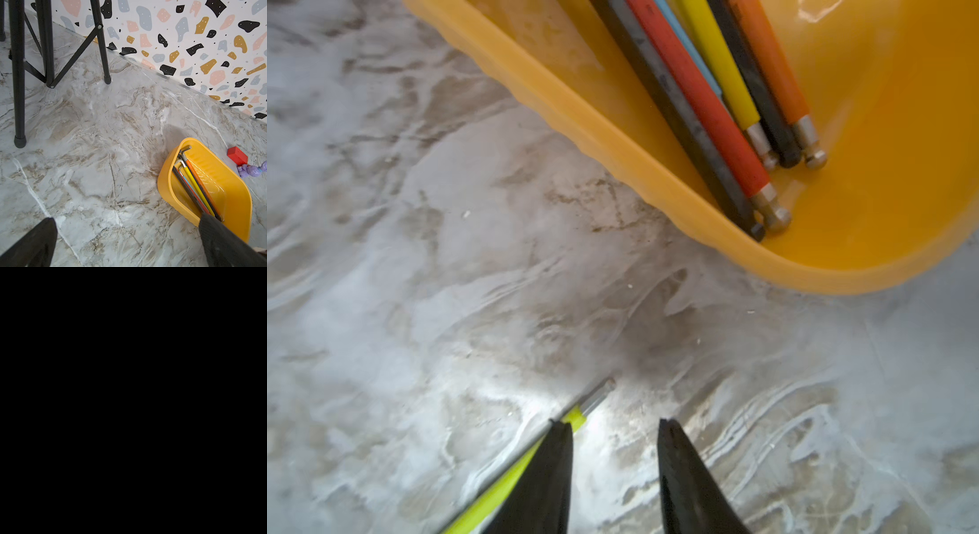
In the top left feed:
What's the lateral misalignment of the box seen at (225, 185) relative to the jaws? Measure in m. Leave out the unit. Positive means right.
0.269

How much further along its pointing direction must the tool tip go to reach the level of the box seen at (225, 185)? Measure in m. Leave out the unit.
0.256

